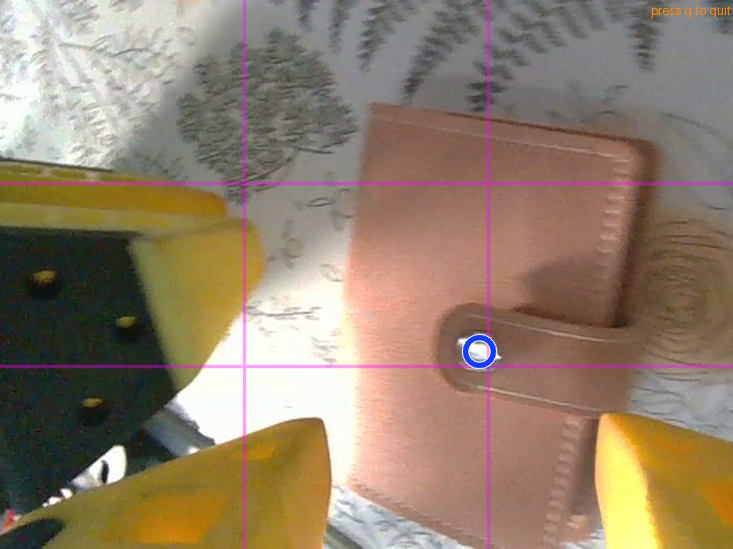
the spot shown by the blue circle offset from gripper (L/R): right: 5 mm
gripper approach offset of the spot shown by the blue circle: 49 mm
